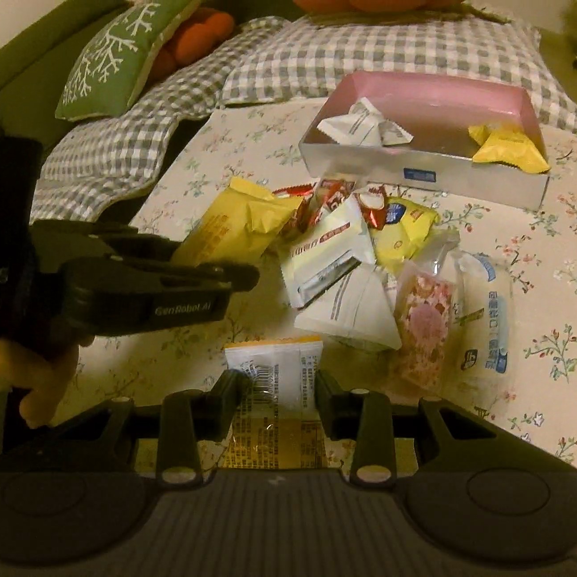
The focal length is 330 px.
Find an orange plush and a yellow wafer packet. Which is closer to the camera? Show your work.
Orange plush: at (207, 26), depth ≈ 53.8 cm
Yellow wafer packet: at (245, 219), depth ≈ 20.7 cm
Compare the depths: 20.7 < 53.8
Closer to the camera: yellow wafer packet
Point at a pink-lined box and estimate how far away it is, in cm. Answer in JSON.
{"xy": [437, 107], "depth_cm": 34.5}
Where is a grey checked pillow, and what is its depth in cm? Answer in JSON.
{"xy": [309, 57], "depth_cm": 40.3}
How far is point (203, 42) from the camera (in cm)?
55.1
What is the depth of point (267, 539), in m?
0.04
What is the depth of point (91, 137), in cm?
54.2
